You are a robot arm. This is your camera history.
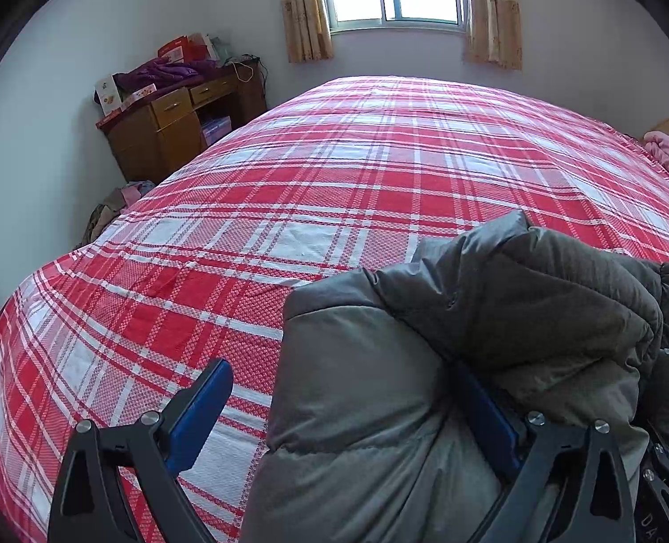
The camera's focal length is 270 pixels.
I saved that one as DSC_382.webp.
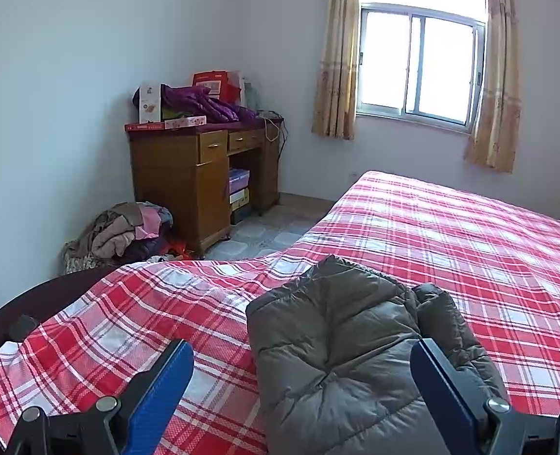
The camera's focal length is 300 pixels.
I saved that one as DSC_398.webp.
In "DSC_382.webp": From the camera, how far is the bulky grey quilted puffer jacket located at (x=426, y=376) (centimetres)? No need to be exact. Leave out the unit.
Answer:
10
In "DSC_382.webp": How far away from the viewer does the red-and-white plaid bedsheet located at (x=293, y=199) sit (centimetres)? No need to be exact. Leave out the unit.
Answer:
26
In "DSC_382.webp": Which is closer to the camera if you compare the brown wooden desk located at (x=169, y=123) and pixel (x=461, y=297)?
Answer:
pixel (x=461, y=297)
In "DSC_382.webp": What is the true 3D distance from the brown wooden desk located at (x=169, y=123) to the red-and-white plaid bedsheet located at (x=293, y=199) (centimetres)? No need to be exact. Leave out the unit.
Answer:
142
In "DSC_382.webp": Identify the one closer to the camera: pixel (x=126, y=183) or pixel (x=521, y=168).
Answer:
pixel (x=521, y=168)
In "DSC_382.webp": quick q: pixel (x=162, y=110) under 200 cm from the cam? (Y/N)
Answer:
Y
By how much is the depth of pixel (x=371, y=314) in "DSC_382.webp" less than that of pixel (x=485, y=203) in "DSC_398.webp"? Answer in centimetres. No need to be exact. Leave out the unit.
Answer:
109
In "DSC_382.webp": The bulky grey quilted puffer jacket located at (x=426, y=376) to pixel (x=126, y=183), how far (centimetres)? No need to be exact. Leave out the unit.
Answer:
206
